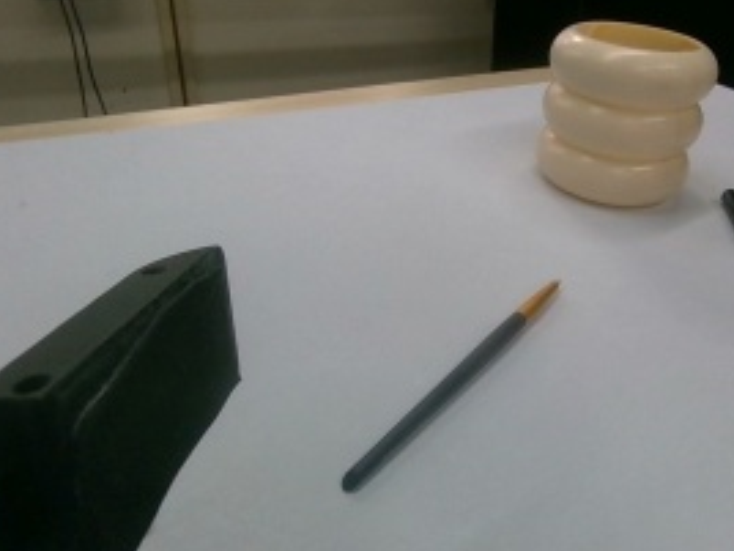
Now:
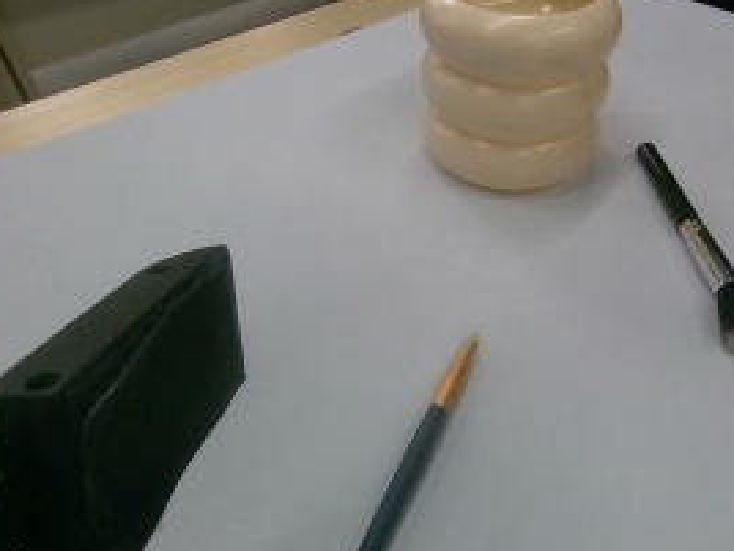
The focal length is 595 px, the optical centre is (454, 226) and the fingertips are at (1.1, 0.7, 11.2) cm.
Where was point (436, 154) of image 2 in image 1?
[546, 169]
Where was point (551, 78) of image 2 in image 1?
[653, 104]
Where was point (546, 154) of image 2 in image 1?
[640, 175]
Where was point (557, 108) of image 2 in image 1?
[654, 133]
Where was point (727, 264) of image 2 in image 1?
out of view
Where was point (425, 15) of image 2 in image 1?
[554, 54]
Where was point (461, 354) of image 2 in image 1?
[545, 288]
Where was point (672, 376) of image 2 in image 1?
[725, 346]
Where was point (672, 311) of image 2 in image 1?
out of view
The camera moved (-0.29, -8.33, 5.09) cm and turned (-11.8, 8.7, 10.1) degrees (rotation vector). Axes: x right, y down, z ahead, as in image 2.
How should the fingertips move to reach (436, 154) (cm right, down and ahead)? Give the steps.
Match in image 1: (546, 169)
Lens distortion: small
With the camera's turn undone = (546, 169) rotated by (11.8, -8.7, -10.1) degrees = (434, 35)
Shift in y = 35 − 154 = -119 px
Pixels from centre = 35 − 226 = -191 px
Depth = (focal length × move down − pixels from centre × move ahead) / shift = (595 × (-8.33) − (-191) × 5.09) / (-119) = (-4956.35 − (-972.19)) / (-119) = -3984.16 / (-119) = 33.5 cm
Right of the camera = (x − centre x) × depth / focal length = (436 − 454) × 33.5 / 595 = -1.0 cm
Down from the camera = (y − centre y) × depth / focal length = (154 − 226) × 33.5 / 595 = -4.1 cm
From the fingertips = (right, down, depth) − fingertips = (-1.0, -4.1, 33.5) − (1.1, 0.7, 11.2) = (-2.1, -4.8, 22.3) cm
Between the fingers? no
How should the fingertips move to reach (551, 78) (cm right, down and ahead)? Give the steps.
Match in image 1: (653, 104)
Lens distortion: small
With the camera's turn undone = (653, 104) rotated by (11.8, -8.7, -10.1) degrees = (531, -51)
Shift in y = -51 − 78 = -129 px
Pixels from centre = -51 − 226 = -277 px
Depth = (focal length × move down − pixels from centre × move ahead) / shift = (595 × (-8.33) − (-277) × 5.09) / (-129) = (-4956.35 − (-1409.93)) / (-129) = -3546.42 / (-129) = 27.5 cm
Right of the camera = (x − centre x) × depth / focal length = (551 − 454) × 27.5 / 595 = 4.5 cm
Down from the camera = (y − centre y) × depth / focal length = (78 − 226) × 27.5 / 595 = -6.8 cm
From the fingertips = (right, down, depth) − fingertips = (4.5, -6.8, 27.5) − (1.1, 0.7, 11.2) = (3.4, -7.5, 16.3) cm
Between the fingers? no
